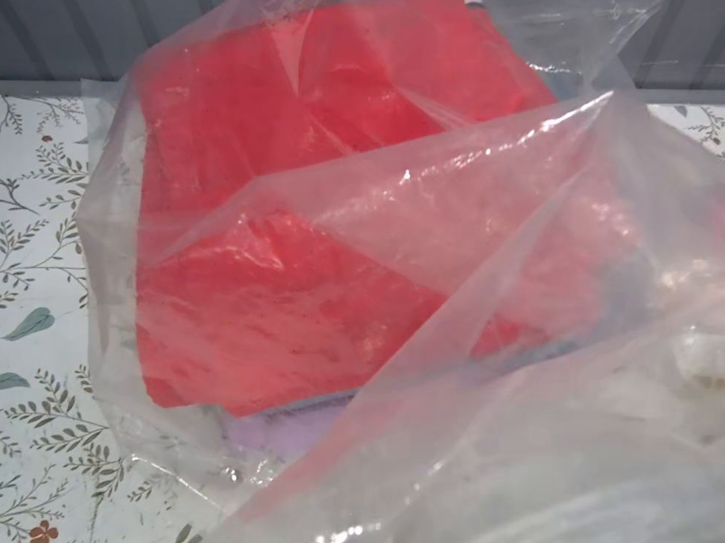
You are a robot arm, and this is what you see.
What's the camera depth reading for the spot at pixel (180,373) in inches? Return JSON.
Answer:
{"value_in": 9.3}
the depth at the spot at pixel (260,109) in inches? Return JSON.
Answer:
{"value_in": 10.5}
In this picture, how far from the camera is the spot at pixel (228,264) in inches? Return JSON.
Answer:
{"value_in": 8.2}
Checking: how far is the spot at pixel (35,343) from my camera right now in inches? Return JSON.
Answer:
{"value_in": 13.3}
